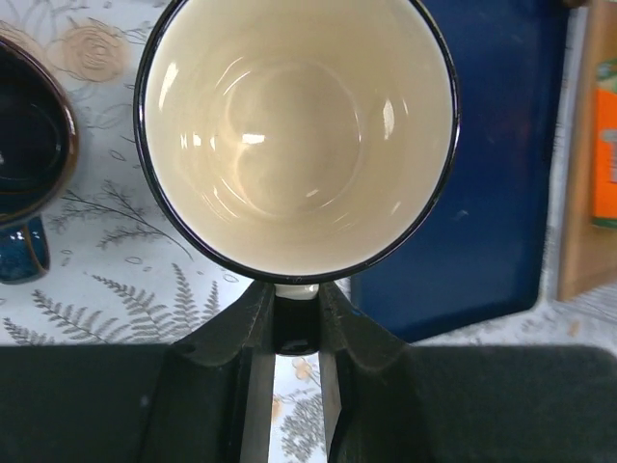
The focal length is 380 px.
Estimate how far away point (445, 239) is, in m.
0.32
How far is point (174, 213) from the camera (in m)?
0.10
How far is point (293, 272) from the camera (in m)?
0.11
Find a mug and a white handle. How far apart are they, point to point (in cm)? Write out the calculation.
Mug: pixel (294, 135), depth: about 13.3 cm
White handle: pixel (295, 289), depth: about 12.1 cm
Gap across the image: about 5.2 cm
Depth gap = 13.3 - 12.1 = 1.2 cm
Straight-line distance = sqrt(gap across the image^2 + depth gap^2) = sqrt(5.2^2 + 1.2^2) = 5.3 cm
